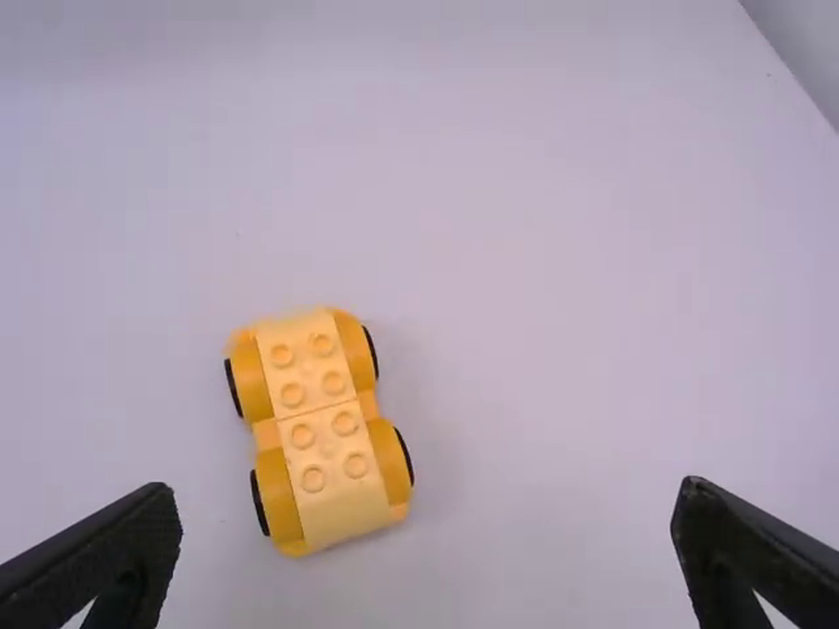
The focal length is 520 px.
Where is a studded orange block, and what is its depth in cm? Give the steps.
Position in the image: (333, 475)
Edge pixels: (294, 318), (345, 538)
Size in pixels = √((345 - 294)² + (538 - 318)²) = 226 px
Actual size ≈ 8.6 cm
Depth = focal length · actual size / size in pixels = 520 · 8.6 / 226 = 19.8 cm
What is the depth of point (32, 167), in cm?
25.2
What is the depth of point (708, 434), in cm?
26.2
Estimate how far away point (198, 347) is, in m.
0.23
